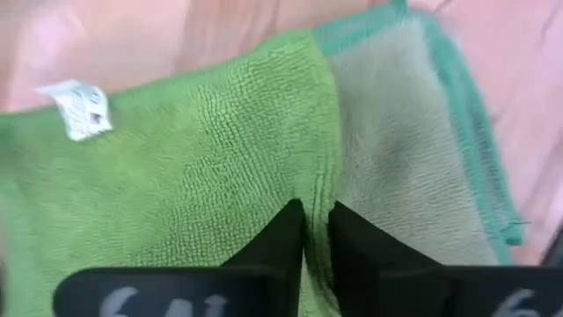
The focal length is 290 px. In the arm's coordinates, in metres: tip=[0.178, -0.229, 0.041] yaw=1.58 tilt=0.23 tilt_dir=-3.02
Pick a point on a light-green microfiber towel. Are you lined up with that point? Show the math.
Light-green microfiber towel: at (194, 167)
Spot straight below the gripper: (307, 195)
Error right in the picture: about -0.054 m
Error up in the picture: about 0.013 m
Picture right, in the arm's axes = (cos(yaw), sin(yaw)) = (cos(1.58), sin(1.58)) = (-0.009, 1.000)
Picture up, in the arm's axes = (-sin(yaw), cos(yaw)) = (-1.000, -0.009)
Move = error right * picture right + error up * picture up = -0.054 * (-0.009, 1.000) + 0.013 * (-1.000, -0.009) = (-0.013, -0.054) m
Target = tip + move = (0.178, -0.229) + (-0.013, -0.054) = (0.165, -0.283) m
Length of the move = sqrt((-0.013)^2 + (-0.054)^2) = 0.056 m
Lined up (within 0.02 m)? 0.056 >= 0.02, so no
